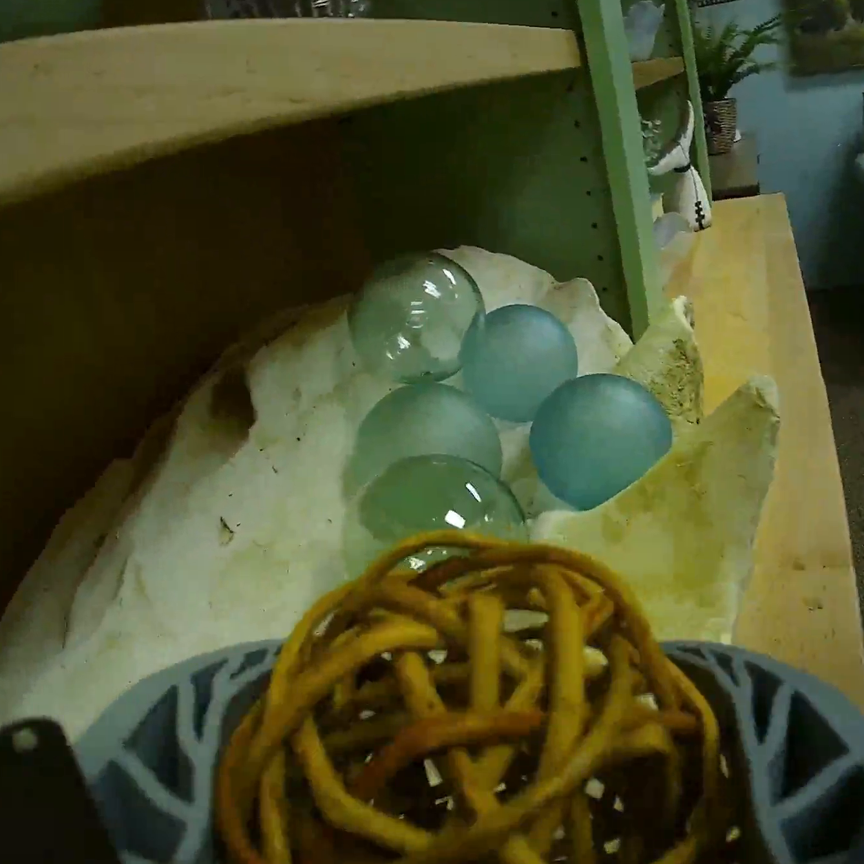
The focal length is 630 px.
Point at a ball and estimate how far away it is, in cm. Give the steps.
Location: (600, 433)
Edge pixels: (540, 479), (649, 392)
Size in the image = √((649 − 540)² + (479 − 392)²) = 139 px
Real size ≈ 8.4 cm
Distance = focal length × real size ÷ size in the image = 630 × 8.4 ÷ 139 = 38.1 cm
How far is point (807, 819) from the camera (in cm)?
6.9
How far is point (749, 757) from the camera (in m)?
0.077
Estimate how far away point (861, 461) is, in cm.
169.8
